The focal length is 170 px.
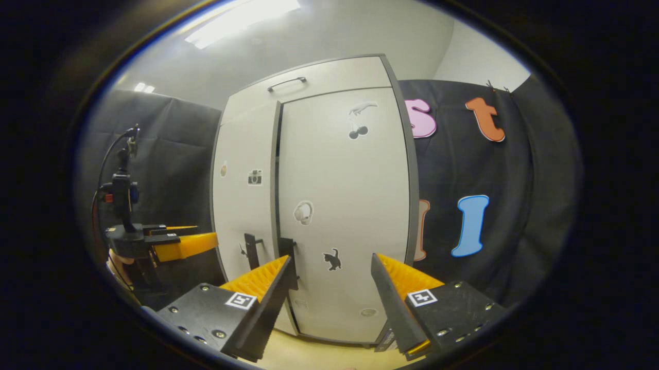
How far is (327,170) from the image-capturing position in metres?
0.295

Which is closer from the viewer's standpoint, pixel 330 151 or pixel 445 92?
pixel 330 151

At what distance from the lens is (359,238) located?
27.1 cm

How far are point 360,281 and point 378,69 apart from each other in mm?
520

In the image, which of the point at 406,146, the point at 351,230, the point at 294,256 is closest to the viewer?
the point at 406,146

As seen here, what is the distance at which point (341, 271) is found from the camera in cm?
28.2

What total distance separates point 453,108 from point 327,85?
0.611 m

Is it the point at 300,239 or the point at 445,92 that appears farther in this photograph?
the point at 445,92

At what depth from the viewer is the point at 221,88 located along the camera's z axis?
672 millimetres

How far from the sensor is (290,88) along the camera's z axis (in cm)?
34.3

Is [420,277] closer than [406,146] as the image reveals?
Yes

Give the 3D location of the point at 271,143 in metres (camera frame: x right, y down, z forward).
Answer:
(-0.120, -0.104, 0.307)

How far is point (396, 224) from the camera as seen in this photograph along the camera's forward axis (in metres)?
0.249

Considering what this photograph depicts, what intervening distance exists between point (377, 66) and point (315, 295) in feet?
2.039

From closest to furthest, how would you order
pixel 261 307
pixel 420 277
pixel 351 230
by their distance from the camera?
pixel 261 307
pixel 420 277
pixel 351 230

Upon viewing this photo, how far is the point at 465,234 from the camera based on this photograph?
0.490 metres

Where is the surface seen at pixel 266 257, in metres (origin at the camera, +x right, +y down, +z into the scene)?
(-0.134, 0.162, 0.299)

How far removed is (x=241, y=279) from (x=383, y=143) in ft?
0.920

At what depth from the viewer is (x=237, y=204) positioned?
0.333 m

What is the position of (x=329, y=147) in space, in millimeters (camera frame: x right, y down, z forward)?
(-2, -86, 295)

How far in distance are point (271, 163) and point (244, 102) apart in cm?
29.4

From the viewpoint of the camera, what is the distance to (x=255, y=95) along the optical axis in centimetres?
37.9

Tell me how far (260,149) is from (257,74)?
1.016 meters
